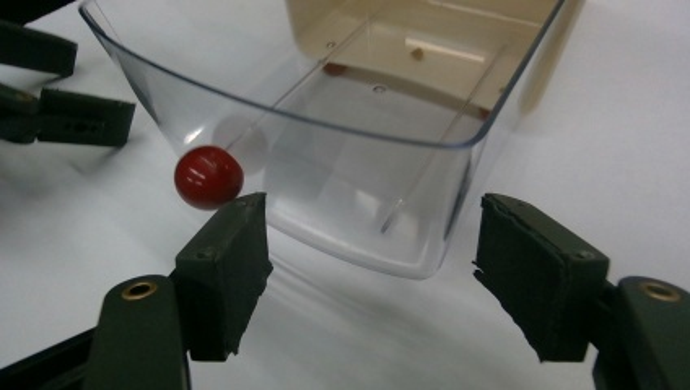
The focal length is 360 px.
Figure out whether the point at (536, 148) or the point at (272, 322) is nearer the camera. the point at (272, 322)
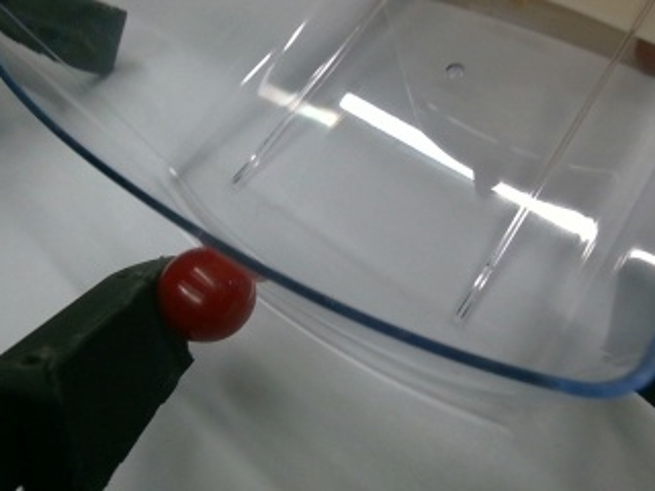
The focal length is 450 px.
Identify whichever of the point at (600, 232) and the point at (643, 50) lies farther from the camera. the point at (643, 50)
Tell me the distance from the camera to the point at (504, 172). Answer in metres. around 0.124 m
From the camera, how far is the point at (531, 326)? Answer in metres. around 0.101 m
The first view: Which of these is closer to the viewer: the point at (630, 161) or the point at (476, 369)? the point at (476, 369)
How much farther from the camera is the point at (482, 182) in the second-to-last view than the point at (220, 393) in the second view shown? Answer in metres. 0.044 m
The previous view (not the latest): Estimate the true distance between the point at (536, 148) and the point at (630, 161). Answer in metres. around 0.038 m
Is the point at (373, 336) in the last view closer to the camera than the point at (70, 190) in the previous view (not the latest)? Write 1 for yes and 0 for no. 1
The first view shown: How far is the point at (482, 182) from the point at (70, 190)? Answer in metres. around 0.201 m
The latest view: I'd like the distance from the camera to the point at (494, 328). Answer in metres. around 0.103 m
